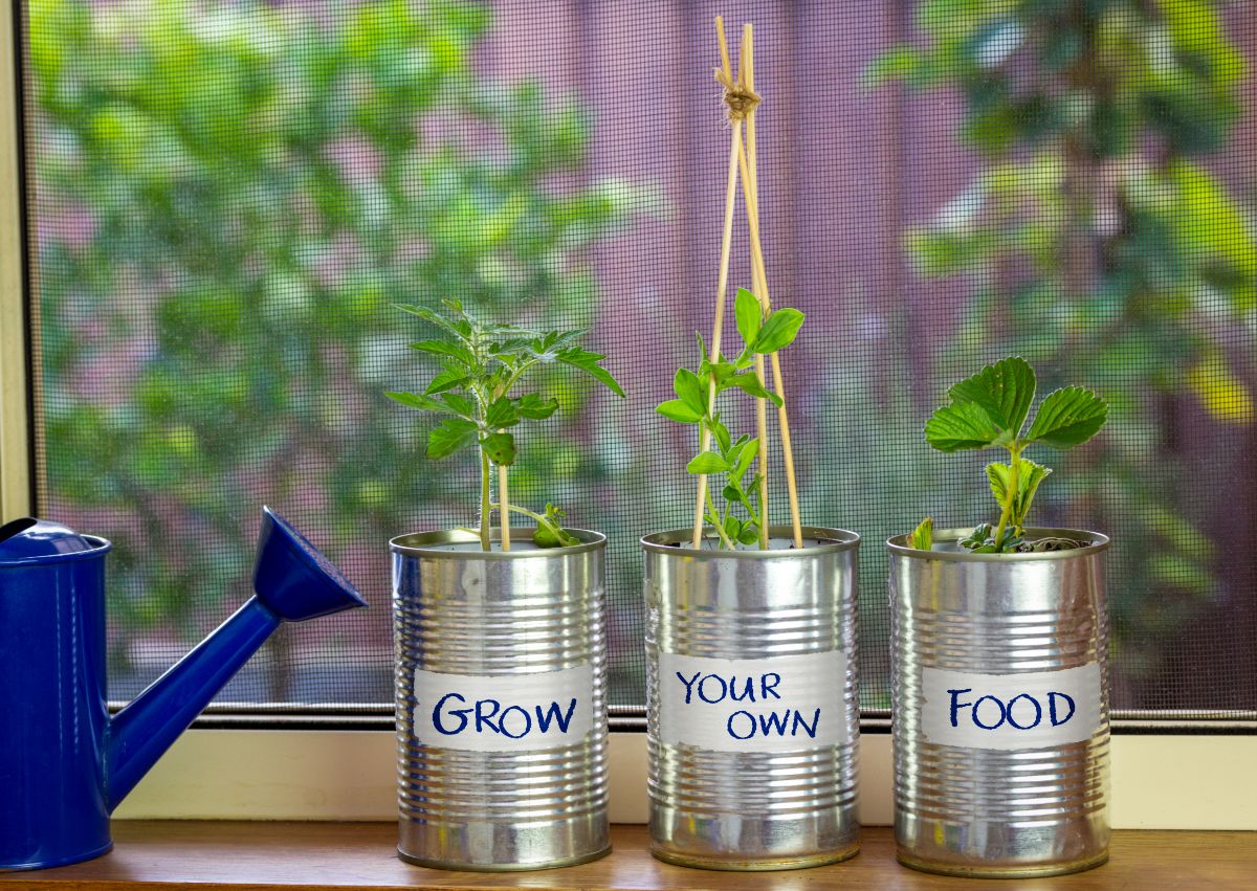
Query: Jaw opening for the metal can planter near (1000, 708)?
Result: about 70 millimeters
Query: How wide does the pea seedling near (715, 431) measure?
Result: about 42 millimeters
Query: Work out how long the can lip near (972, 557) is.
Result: about 75 millimeters
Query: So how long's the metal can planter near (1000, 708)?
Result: about 107 millimeters
